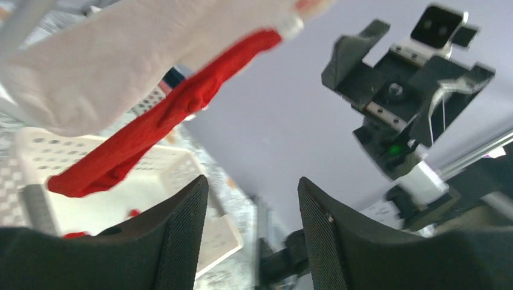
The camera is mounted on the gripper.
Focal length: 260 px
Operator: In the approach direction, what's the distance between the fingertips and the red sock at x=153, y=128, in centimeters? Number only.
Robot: 4.3
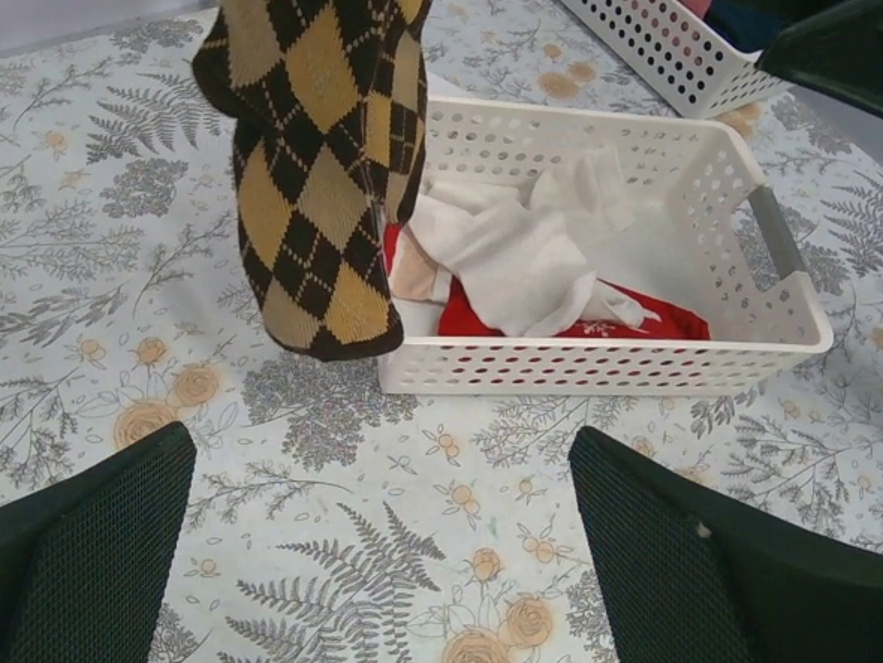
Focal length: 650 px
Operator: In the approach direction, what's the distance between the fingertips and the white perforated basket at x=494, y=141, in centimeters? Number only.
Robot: 36.2
